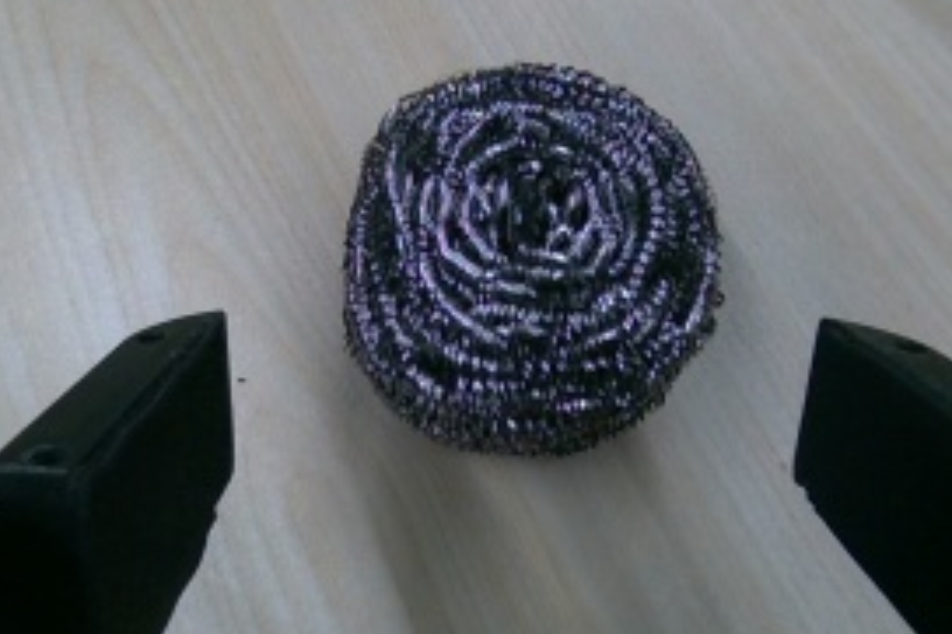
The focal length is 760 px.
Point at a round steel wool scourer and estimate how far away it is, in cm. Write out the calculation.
Pixel: (530, 253)
Endpoints: (532, 64), (532, 453)
Apparent size = 453 − 64 = 389 px
Physical size ≈ 5.8 cm
Depth = focal length × physical size / apparent size = 760 × 5.8 / 389 = 11.3 cm
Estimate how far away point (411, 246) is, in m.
0.106
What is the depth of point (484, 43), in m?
0.156
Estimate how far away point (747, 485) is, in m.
0.135
